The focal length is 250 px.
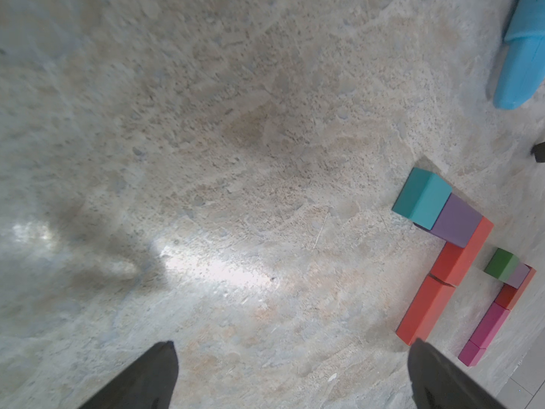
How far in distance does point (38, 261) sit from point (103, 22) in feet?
0.249

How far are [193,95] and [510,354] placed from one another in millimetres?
721

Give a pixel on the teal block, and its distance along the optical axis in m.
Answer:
[423, 199], 0.146 m

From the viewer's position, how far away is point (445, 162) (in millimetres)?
166

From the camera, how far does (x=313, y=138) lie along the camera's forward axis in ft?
0.388

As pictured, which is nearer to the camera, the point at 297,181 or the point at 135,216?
the point at 135,216

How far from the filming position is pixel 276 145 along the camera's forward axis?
0.112 metres

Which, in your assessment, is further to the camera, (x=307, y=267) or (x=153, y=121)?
(x=307, y=267)

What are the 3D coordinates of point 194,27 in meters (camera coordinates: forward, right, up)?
(0.087, -0.025, 0.055)

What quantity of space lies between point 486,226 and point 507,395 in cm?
69.0

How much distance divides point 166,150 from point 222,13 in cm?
4.8

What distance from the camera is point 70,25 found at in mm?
76

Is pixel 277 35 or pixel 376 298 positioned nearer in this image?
pixel 277 35

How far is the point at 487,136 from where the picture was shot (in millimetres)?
177

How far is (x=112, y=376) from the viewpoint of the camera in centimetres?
11.8

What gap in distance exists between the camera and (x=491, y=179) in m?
0.200

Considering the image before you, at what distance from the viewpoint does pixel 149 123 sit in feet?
0.300

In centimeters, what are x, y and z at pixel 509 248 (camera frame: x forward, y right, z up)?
(27.1, 27.9, -4.9)
